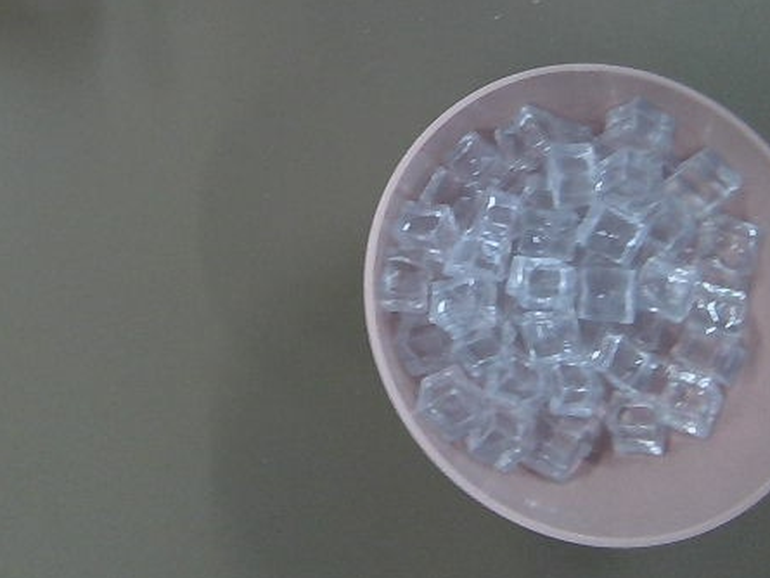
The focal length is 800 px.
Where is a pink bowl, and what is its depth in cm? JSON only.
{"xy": [604, 326], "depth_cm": 37.0}
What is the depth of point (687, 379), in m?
0.373
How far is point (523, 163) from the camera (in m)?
0.378
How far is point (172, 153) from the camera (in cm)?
43.5
